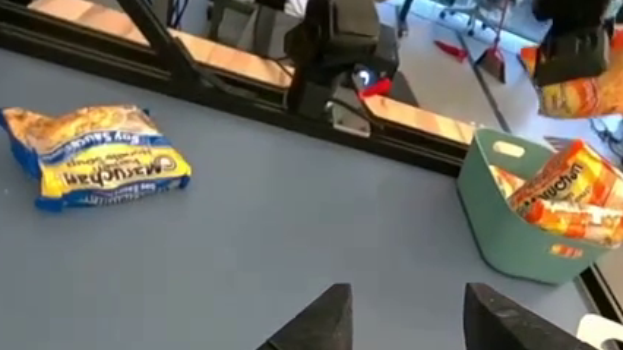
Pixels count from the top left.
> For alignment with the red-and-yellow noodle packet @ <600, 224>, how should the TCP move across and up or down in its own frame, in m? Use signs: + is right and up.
+0.211, -0.105
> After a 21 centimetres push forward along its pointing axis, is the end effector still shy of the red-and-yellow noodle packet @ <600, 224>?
Yes.
